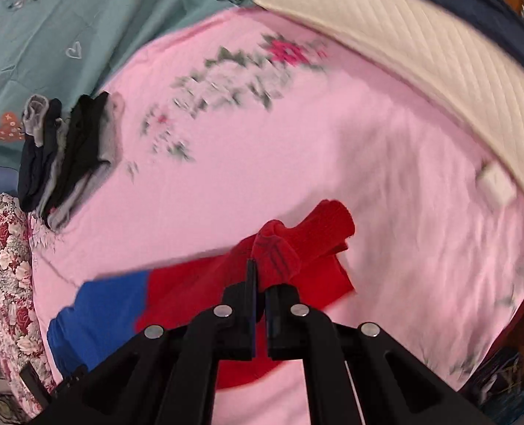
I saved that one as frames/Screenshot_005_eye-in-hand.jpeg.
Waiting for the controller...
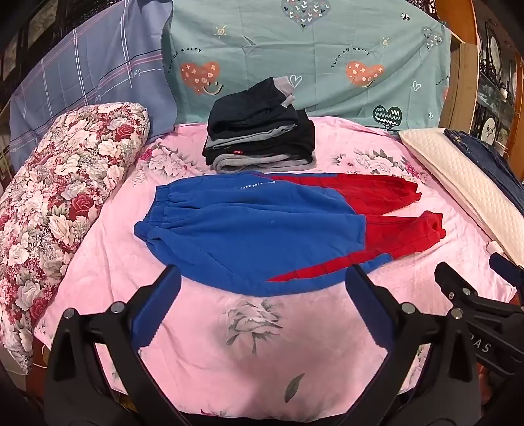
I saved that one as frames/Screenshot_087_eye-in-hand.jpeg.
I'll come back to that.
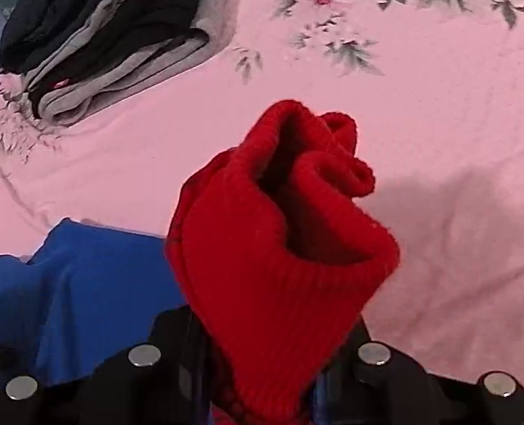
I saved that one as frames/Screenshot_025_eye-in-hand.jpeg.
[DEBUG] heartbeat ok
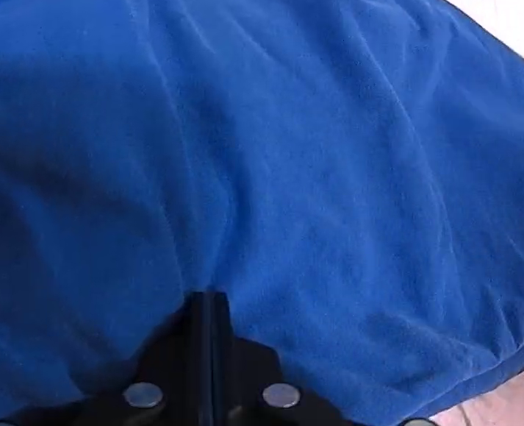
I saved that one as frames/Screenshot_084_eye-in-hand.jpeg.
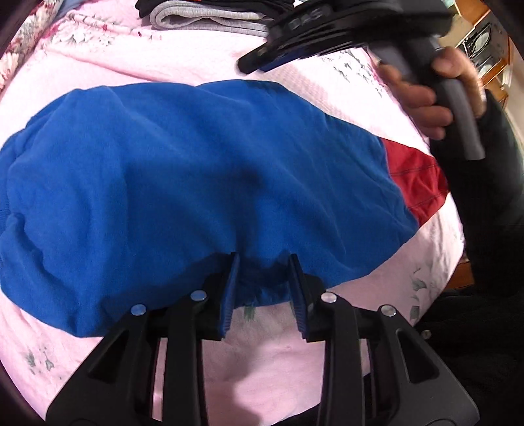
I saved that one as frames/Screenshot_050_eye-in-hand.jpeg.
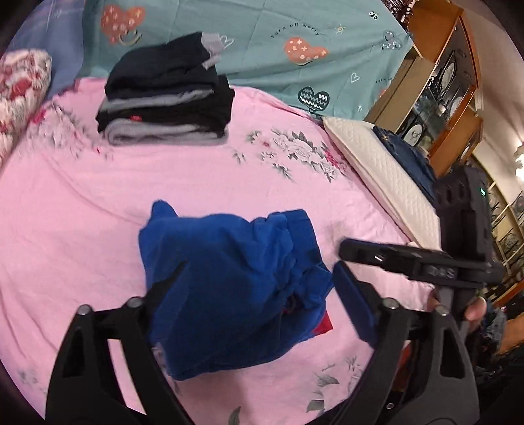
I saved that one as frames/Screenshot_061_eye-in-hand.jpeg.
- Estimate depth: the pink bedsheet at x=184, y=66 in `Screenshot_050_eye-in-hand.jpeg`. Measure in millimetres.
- approx. 182 millimetres
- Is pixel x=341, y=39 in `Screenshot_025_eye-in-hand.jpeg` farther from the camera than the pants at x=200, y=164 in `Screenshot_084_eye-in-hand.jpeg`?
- yes
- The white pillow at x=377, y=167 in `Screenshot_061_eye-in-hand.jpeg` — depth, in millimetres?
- approx. 567 millimetres
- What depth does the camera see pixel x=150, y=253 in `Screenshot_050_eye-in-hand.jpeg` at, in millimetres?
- approx. 98 millimetres
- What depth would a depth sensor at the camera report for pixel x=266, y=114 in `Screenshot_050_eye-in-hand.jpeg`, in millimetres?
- approx. 162 millimetres
